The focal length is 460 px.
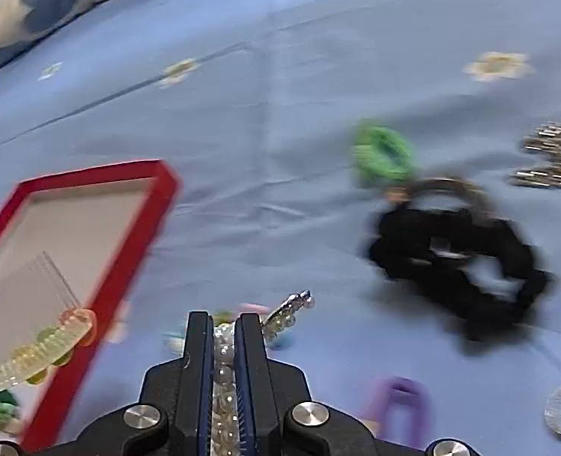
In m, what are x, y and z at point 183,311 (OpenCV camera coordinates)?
(-0.059, 0.052, 0.281)

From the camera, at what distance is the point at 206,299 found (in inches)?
11.02

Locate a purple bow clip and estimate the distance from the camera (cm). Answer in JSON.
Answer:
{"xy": [399, 397], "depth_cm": 19.4}

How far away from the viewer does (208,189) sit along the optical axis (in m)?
0.34

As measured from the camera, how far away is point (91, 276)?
0.33m

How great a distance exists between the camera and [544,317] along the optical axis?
0.630 ft

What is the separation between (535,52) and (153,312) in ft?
1.10

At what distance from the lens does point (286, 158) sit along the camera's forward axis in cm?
32.9

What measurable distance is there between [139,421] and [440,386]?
161 millimetres

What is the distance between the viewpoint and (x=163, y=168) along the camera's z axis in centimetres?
34.2

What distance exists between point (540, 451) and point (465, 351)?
0.06 metres

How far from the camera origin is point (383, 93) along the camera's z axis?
1.092ft

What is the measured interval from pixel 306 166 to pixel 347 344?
135 mm

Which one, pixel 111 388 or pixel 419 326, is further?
pixel 111 388

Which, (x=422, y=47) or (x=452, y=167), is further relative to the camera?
(x=422, y=47)

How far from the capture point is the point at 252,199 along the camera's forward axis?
317 millimetres

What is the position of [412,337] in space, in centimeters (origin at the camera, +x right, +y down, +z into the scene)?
(6.5, 5.3, 21.6)

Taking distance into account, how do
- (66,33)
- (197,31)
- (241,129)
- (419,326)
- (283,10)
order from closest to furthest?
(419,326) < (241,129) < (283,10) < (197,31) < (66,33)
